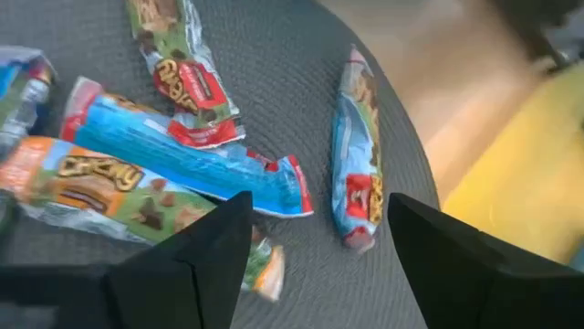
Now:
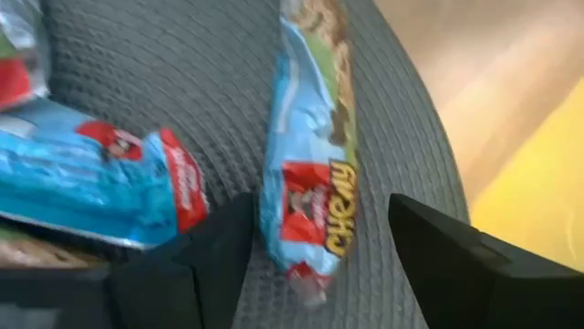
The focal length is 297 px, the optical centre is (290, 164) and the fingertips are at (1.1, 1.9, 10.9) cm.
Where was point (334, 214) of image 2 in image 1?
[373, 203]
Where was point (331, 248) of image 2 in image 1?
[372, 221]
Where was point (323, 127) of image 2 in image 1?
[367, 156]
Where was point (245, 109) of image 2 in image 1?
[317, 142]
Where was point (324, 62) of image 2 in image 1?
[367, 120]
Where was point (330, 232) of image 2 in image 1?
[371, 212]
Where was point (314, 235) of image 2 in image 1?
[363, 214]
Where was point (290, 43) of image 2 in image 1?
[347, 107]
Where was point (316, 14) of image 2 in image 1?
[362, 92]
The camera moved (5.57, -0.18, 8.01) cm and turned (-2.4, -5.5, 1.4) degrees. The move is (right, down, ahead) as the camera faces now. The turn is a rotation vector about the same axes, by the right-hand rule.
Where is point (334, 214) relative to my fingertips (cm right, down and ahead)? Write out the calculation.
In image 1: (373, 203)
Lens distortion: small
With the camera's turn undone = (373, 203) rotated by (2.4, 5.5, -1.4) degrees = (405, 189)
Disparity in x = 405 - 334 = 71 px
Pixels from centre = 405 - 290 = 115 px
Depth = (focal length · move right - pixels from centre · move ahead) / disparity = (297 · 5.57 - 115 · 8.01) / 71 = (1654.29 - 921.15) / 71 = 733.14 / 71 = 10.3 cm
Right of the camera = (x - centre x) · depth / focal length = (334 - 290) · 10.3 / 297 = 1.5 cm
Down from the camera = (y - centre y) · depth / focal length = (214 - 164) · 10.3 / 297 = 1.7 cm
Offset = (right, down, depth) - fingertips = (1.5, 1.7, 10.3) - (1.1, 1.9, 10.9) = (0.4, -0.2, -0.6) cm
Between the fingers? yes
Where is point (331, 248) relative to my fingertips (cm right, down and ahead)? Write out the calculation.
In image 1: (372, 221)
Lens distortion: small
With the camera's turn undone = (372, 221) rotated by (2.4, 5.5, -1.4) degrees = (404, 207)
Disparity in x = 404 - 331 = 73 px
Pixels from centre = 404 - 290 = 114 px
Depth = (focal length · move right - pixels from centre · move ahead) / disparity = (297 · 5.57 - 114 · 8.01) / 73 = (1654.29 - 913.14) / 73 = 741.15 / 73 = 10.2 cm
Right of the camera = (x - centre x) · depth / focal length = (331 - 290) · 10.2 / 297 = 1.4 cm
Down from the camera = (y - centre y) · depth / focal length = (248 - 164) · 10.2 / 297 = 2.9 cm
Offset = (right, down, depth) - fingertips = (1.4, 2.9, 10.2) - (1.1, 1.9, 10.9) = (0.3, 1.0, -0.7) cm
Between the fingers? yes
